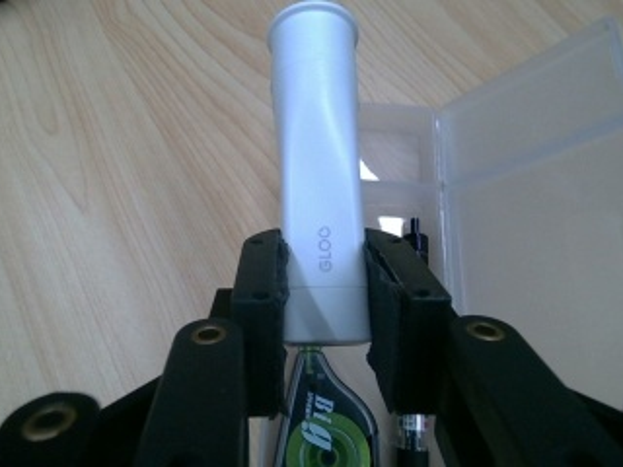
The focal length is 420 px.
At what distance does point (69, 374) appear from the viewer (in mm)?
170

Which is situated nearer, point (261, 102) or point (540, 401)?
point (540, 401)

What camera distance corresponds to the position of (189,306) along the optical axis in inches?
7.23

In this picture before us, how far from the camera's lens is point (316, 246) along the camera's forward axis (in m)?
0.095

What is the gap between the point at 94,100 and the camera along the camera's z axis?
0.217m

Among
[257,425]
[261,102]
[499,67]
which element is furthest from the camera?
[499,67]

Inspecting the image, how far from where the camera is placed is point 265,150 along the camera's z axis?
0.701 feet

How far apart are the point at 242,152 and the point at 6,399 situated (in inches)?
5.85

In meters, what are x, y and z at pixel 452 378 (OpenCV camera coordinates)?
(0.023, 0.024, 0.072)

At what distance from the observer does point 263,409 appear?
0.246ft

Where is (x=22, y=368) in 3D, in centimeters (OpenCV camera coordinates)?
(-12.1, 5.7, 16.9)

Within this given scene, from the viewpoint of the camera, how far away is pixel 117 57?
22.8 centimetres

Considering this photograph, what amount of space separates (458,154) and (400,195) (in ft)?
0.130

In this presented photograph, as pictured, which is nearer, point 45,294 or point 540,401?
point 540,401

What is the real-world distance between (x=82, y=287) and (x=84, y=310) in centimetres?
1.1

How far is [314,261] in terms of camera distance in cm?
9.4

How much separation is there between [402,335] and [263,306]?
0.98 inches
